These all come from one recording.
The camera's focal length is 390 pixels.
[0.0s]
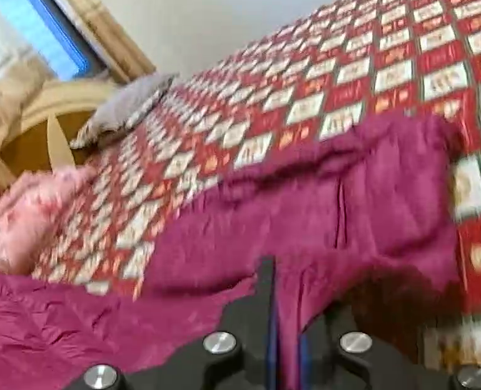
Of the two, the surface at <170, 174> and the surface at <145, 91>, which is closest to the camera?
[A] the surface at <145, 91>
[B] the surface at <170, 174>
B
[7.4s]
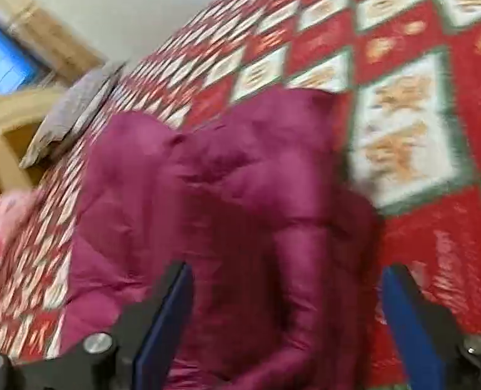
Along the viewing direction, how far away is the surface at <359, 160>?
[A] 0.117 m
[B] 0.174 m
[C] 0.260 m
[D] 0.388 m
C
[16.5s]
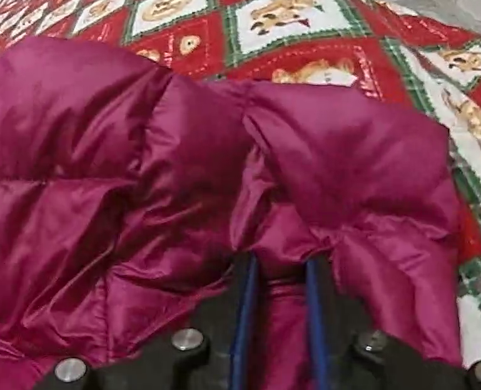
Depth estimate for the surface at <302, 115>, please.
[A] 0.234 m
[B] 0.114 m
B
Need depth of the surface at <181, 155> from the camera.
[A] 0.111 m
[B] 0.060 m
A
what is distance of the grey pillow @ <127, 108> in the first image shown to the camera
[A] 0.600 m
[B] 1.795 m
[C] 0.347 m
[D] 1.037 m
B
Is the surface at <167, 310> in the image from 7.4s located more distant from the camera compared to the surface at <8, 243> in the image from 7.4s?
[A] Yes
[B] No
B
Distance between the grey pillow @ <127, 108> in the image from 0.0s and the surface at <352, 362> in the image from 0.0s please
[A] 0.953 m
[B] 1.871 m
B
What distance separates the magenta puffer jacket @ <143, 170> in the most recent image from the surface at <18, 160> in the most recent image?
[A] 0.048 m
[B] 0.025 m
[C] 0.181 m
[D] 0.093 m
A
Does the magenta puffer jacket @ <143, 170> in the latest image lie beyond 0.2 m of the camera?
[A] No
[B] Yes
A
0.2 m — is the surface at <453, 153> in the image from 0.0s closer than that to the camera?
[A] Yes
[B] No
B
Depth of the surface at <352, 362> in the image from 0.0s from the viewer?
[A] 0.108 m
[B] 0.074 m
B
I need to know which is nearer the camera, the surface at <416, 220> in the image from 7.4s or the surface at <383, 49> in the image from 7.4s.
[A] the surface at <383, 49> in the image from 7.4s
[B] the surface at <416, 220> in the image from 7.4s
B
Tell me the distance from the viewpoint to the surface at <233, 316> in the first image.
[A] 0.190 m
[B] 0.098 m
B
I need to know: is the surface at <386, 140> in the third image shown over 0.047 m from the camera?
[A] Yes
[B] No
A
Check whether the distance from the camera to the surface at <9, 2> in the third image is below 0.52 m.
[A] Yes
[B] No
B
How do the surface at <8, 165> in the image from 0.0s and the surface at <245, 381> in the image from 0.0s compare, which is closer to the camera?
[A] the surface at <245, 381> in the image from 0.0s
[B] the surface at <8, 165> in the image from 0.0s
A
